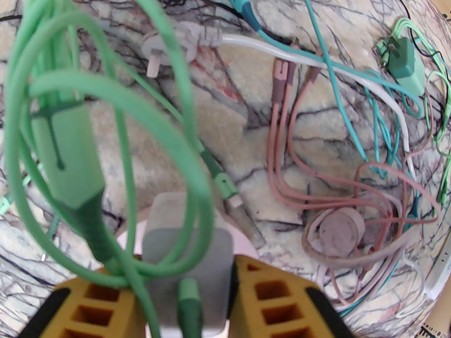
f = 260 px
Suppose the gripper grabbed at its current spot and missed the round pink puck near column 341, row 225; from the camera's view, was the round pink puck near column 341, row 225 to the right or left of the miss? Format: JSON
Answer:
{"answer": "right"}
If the camera's view of one object were obstructed by the other after lining them up, which would be doing the obstructing, the grey plug near column 169, row 243 or the round pink puck near column 341, row 225? Format: JSON
Answer:
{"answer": "the grey plug"}
Does the grey plug near column 169, row 243 fall short of being as close to the camera as the round pink puck near column 341, row 225? Format: JSON
Answer:
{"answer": "no"}
